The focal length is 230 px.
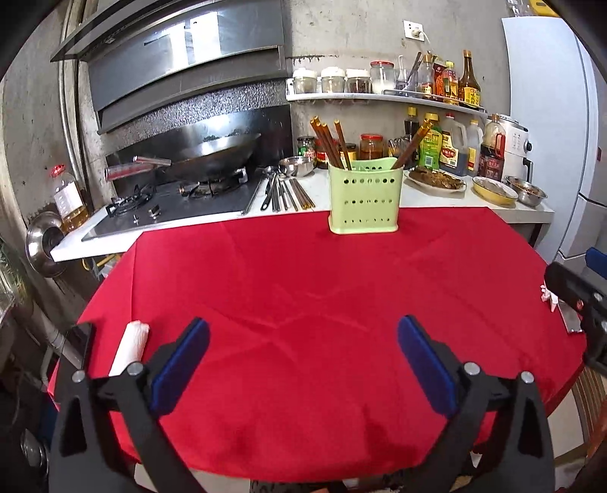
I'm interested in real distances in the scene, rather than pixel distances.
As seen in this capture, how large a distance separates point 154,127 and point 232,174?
51.4cm

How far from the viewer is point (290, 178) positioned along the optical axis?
774mm

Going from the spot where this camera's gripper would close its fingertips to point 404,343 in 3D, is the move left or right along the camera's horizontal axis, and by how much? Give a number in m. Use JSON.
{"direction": "right", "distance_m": 0.051}

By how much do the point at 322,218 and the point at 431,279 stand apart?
272 mm

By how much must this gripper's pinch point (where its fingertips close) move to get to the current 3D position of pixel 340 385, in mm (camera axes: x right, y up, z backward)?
(41, -105, -91)

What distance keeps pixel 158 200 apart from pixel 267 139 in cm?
48.3

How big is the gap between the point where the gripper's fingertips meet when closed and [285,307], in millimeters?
193

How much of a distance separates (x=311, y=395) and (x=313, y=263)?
0.734ft

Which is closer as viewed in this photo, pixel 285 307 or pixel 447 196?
pixel 285 307

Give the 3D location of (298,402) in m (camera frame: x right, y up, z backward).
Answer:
(-0.004, -0.152, -0.209)

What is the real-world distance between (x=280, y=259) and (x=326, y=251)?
84 mm

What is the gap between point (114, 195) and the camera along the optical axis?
926 mm

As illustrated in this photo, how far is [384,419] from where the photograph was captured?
0.182m

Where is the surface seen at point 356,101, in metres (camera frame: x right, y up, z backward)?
(0.206, 0.592, -0.743)

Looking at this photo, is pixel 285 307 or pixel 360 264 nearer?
pixel 285 307

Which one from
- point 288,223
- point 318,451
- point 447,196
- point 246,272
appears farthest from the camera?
point 447,196

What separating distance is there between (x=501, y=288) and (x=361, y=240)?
28.5 centimetres

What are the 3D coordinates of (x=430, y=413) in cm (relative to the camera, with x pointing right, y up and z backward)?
(13.3, -16.5, -17.6)

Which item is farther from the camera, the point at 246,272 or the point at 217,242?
the point at 217,242

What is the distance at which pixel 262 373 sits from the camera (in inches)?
9.43

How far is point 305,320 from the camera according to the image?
0.299m

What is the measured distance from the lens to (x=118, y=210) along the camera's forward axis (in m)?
0.704

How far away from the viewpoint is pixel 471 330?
0.807ft

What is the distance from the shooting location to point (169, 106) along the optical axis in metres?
0.709

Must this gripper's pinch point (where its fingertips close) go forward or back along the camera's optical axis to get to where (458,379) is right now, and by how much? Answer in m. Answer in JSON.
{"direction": "back", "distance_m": 0.070}

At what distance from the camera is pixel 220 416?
7.66 inches

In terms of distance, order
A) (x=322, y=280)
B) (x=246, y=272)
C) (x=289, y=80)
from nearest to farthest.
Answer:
(x=322, y=280) < (x=246, y=272) < (x=289, y=80)
